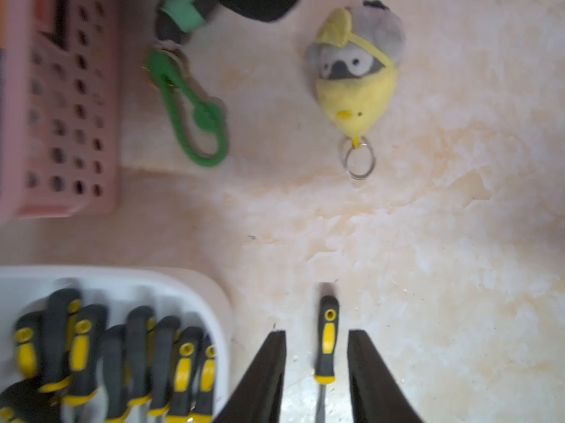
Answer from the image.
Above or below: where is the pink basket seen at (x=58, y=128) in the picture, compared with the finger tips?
above

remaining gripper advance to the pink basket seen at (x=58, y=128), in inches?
3 inches

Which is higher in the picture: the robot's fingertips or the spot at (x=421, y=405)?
the robot's fingertips

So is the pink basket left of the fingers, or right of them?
left

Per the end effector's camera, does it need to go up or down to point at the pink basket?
up

